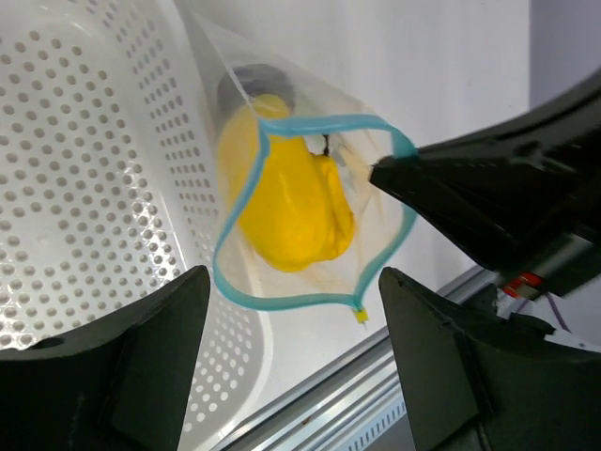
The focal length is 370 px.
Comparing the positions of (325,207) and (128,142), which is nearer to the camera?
(325,207)

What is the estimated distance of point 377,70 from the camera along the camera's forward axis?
423 millimetres

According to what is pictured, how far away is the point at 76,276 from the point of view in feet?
0.918

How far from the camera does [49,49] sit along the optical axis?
0.247 meters

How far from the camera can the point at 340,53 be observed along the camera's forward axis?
38.9 cm

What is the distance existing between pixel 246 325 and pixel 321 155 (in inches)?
5.95

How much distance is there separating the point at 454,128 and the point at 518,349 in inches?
20.34

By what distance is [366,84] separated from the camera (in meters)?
0.417

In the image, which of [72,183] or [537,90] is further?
[537,90]

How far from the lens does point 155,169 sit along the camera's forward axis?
0.298m

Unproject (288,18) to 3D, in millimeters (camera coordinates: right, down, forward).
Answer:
(-13, -202, 348)

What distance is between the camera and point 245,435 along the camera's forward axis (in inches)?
15.92

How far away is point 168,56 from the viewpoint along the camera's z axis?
0.228m

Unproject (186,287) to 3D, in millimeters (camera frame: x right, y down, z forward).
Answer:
(-38, 19, 119)

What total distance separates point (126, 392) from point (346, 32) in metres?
0.404

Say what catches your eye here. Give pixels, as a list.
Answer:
- light blue zipper (282, 301)

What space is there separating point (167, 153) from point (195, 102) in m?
0.071

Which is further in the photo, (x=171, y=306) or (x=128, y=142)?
(x=128, y=142)
